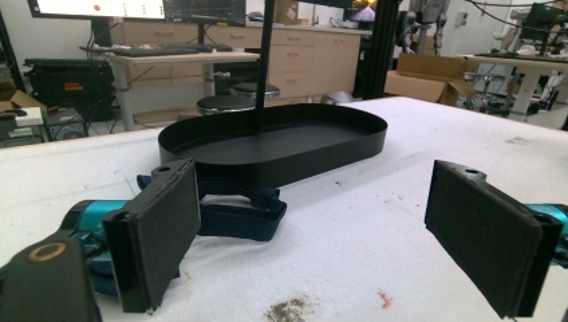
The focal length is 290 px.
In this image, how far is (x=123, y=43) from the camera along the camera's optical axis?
2.163 meters

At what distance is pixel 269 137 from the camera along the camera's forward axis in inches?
15.73

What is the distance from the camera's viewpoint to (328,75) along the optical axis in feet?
11.433

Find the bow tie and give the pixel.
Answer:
[239,215]

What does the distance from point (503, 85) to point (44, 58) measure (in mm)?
4522

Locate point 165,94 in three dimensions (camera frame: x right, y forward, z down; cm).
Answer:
(-73.0, 178.2, -40.8)

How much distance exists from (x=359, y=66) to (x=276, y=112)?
370.0 centimetres

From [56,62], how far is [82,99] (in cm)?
31.1

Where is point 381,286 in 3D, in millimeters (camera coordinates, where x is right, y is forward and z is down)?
(57, 171, 74)

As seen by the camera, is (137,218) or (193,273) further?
(193,273)

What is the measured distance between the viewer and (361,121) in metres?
0.443

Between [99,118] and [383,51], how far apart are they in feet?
7.658

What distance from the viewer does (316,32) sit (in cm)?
313.1

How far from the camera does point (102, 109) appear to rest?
2479 millimetres

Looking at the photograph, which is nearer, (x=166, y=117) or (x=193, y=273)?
(x=193, y=273)

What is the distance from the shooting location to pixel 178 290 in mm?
162

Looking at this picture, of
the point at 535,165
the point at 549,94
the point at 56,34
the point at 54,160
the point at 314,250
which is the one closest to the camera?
the point at 314,250

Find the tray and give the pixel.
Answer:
(275, 144)

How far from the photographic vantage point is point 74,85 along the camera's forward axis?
228.8 cm
